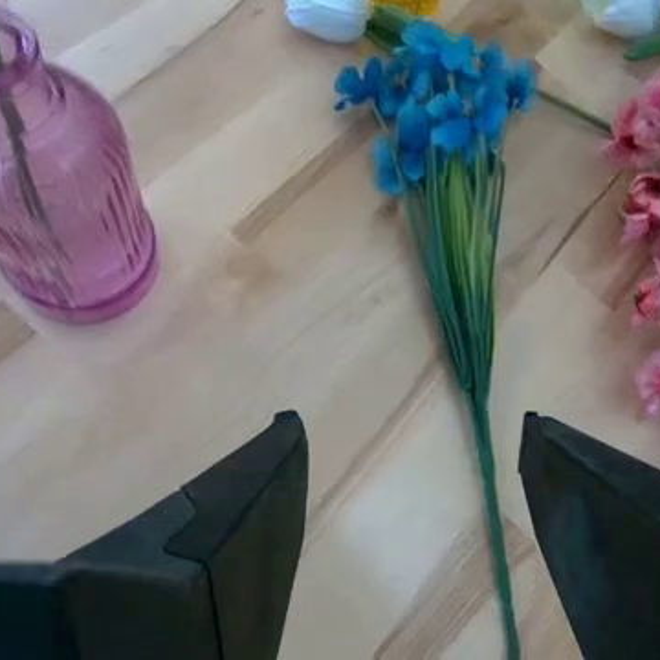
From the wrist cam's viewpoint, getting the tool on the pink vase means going up.
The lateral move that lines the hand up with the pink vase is 111 millimetres left.
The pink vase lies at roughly 183 millimetres from the camera.
